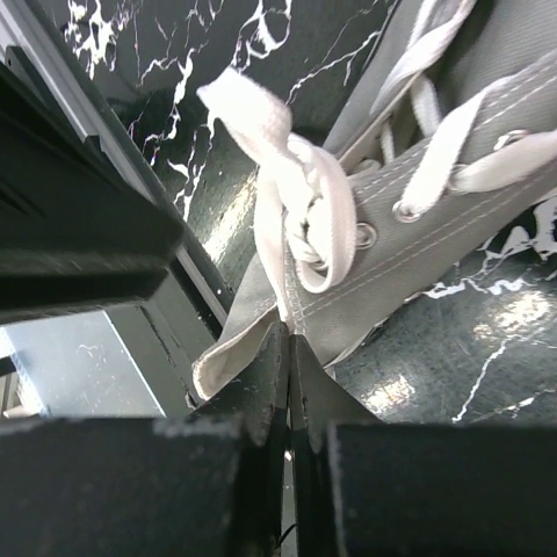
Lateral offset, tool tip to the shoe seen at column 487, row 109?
Right 4.9 centimeters.

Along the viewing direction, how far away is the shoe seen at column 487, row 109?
Approx. 11.0 centimeters.

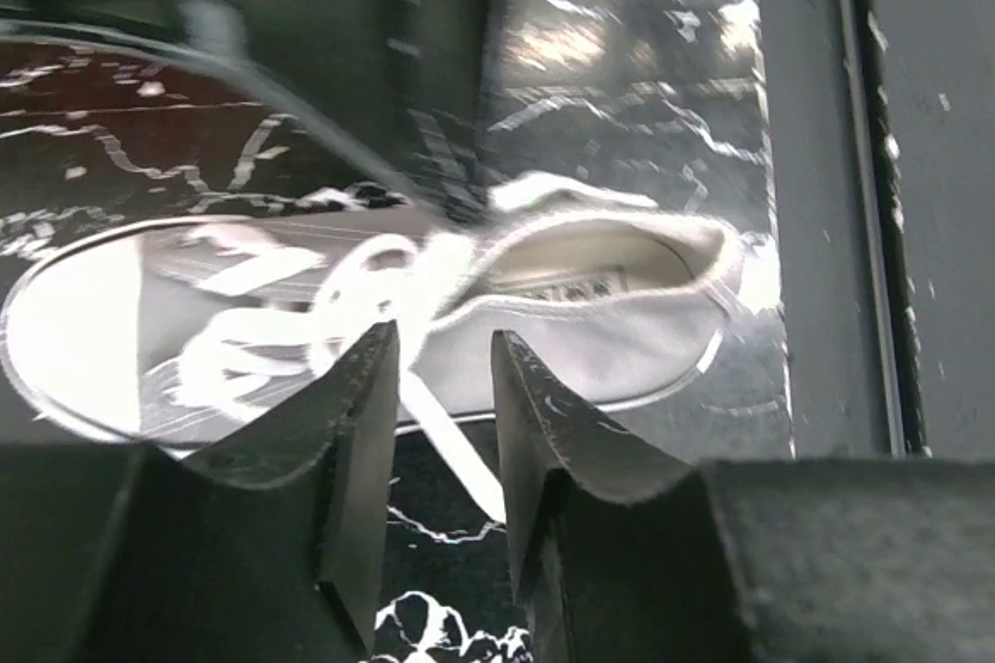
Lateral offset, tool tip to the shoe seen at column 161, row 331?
Left 9.8 centimeters.

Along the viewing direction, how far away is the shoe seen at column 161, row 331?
Approx. 22.3 centimeters.

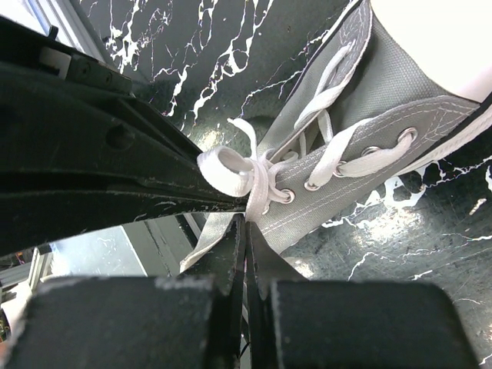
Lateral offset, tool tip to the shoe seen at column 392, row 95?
Right 6.6 centimeters.

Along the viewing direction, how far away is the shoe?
Approx. 13.4 centimeters.

